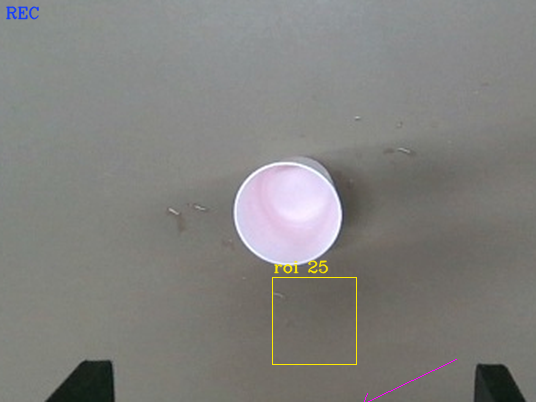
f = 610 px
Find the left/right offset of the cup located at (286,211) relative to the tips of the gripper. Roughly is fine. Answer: Measured left/right from the fingertips, the cup located at (286,211) sits 3 cm left.
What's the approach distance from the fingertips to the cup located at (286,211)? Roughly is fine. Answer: The forward offset of the cup located at (286,211) from the gripper's fingertips along the tool axis is 35 cm.
